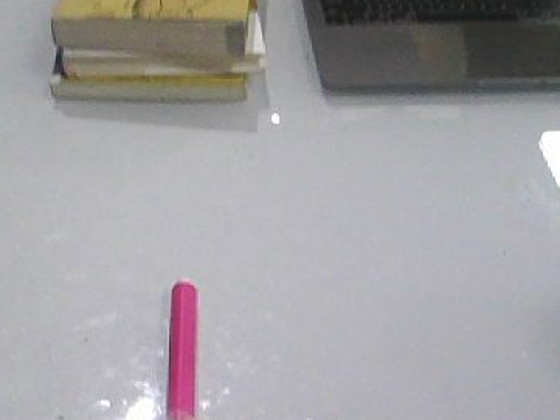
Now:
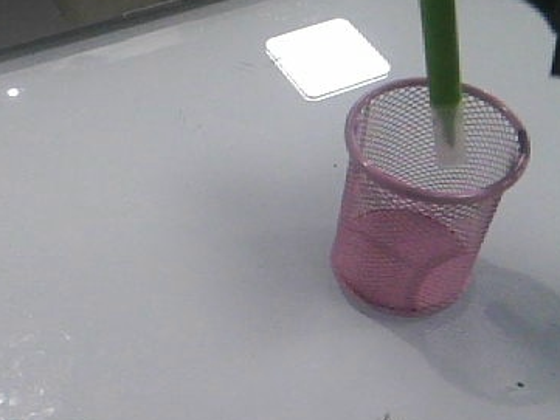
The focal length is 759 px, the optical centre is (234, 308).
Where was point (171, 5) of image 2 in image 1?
[525, 83]
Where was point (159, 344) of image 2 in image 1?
[442, 386]
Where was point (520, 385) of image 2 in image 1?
out of view
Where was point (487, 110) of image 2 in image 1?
out of view
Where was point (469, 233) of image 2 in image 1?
out of view
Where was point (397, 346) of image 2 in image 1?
out of view
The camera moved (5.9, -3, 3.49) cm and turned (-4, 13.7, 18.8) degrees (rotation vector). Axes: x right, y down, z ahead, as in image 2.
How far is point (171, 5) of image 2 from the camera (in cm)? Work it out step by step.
In image 1: (525, 83)
Lens distortion: small
With the camera's turn undone = (525, 83) rotated by (4, -13.7, -18.8) degrees = (246, -15)
Parallax in x = 246 - 171 = 75 px
Pixels from centre = 246 - 234 = 12 px
Depth = (focal length × move right - pixels from centre × move ahead) / parallax = (759 × 5.9 - 12 × 3.49) / 75 = (4478.1 - 41.88) / 75 = 4436.22 / 75 = 59.1 cm
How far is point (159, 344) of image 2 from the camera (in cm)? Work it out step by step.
In image 1: (442, 386)
Lens distortion: small
With the camera's turn undone = (442, 386) rotated by (4, -13.7, -18.8) degrees = (263, 292)
Parallax in x = 263 - 159 = 104 px
Pixels from centre = 263 - 234 = 29 px
Depth = (focal length × move right - pixels from centre × move ahead) / parallax = (759 × 5.9 - 29 × 3.49) / 104 = (4478.1 - 101.21) / 104 = 4376.89 / 104 = 42.1 cm
